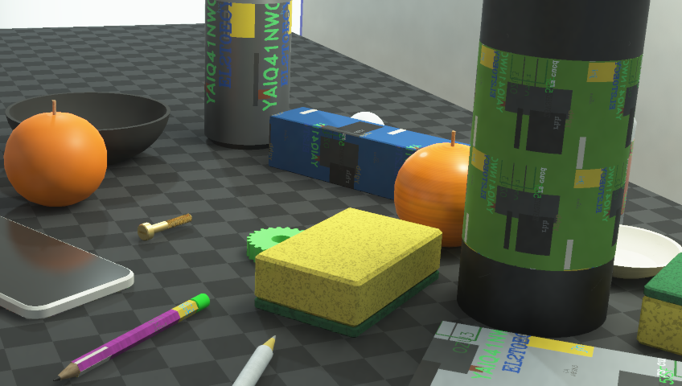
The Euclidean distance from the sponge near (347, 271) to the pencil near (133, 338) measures 119 millimeters.
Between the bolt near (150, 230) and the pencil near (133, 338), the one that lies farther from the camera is the bolt.
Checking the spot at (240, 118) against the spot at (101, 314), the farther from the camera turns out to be the spot at (240, 118).
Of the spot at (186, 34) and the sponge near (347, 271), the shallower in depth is the sponge near (347, 271).
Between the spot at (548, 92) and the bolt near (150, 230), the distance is 285 millimeters.
